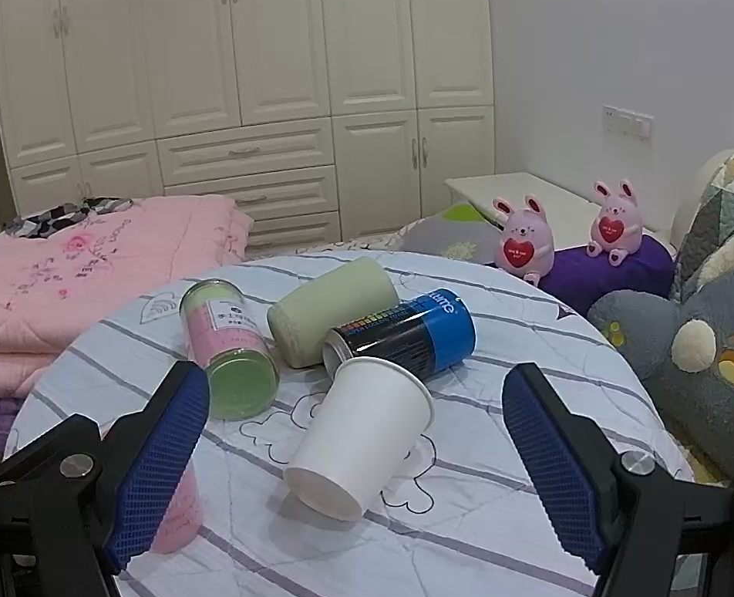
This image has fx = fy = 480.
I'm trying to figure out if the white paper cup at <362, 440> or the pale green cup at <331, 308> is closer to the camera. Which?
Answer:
The white paper cup
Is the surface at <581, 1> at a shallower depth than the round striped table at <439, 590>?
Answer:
No
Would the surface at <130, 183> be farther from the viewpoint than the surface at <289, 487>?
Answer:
Yes
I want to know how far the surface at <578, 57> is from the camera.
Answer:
54.2 inches
